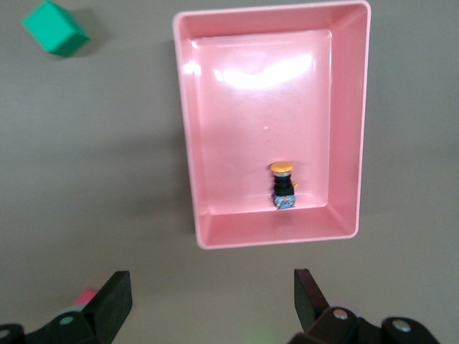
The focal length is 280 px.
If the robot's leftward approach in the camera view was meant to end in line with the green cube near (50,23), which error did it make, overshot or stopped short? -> Stopped short.
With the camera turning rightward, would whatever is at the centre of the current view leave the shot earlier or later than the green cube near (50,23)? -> Later.
